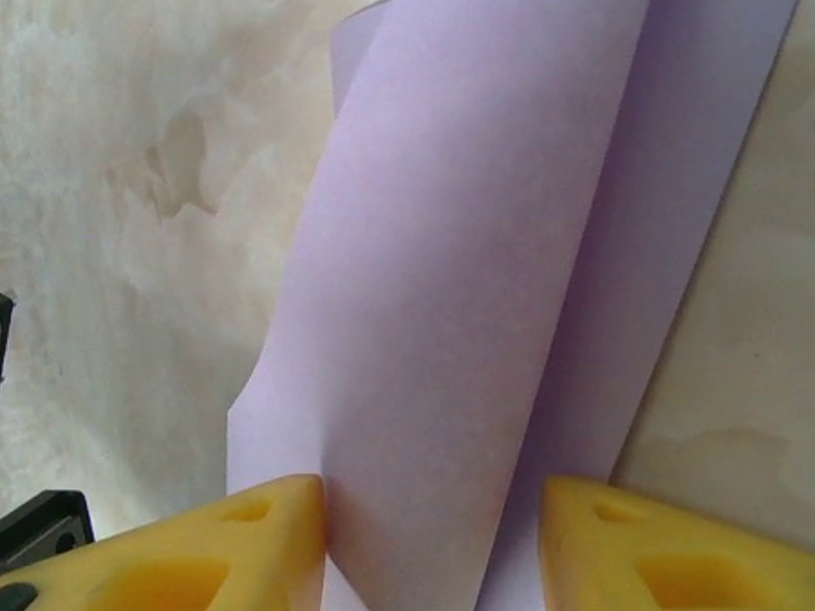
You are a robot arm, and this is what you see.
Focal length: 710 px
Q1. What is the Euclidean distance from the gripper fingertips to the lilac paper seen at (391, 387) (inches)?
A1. 0.7 inches.

